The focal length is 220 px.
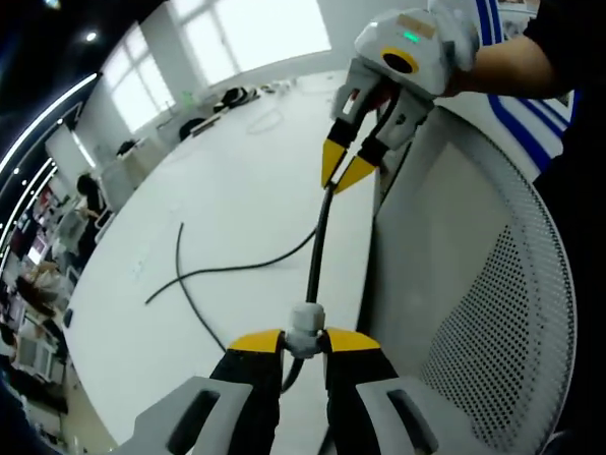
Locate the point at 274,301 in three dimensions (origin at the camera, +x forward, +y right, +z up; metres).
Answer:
(0.329, -0.046, -0.118)

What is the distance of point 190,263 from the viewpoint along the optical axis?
1.428 ft

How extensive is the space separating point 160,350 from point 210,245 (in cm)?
26.1

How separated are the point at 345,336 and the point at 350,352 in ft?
0.05

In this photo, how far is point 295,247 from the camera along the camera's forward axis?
0.39 meters

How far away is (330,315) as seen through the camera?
0.29m

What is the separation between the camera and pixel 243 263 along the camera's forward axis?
397 millimetres

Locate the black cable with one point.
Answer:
[320, 241]

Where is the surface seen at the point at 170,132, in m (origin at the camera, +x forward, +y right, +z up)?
(1.272, -0.982, 0.709)

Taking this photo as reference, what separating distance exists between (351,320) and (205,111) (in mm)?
1807

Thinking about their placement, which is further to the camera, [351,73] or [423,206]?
[423,206]

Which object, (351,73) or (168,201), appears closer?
(351,73)

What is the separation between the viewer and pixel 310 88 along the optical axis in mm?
1144

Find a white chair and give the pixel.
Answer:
(483, 293)

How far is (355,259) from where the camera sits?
34.1 centimetres

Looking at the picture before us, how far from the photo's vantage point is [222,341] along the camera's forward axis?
30.1 cm

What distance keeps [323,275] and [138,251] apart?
58.1 centimetres

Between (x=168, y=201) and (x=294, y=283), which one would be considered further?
(x=168, y=201)

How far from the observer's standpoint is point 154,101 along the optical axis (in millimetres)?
2238

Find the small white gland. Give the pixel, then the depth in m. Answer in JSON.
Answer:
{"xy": [305, 328], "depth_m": 0.109}
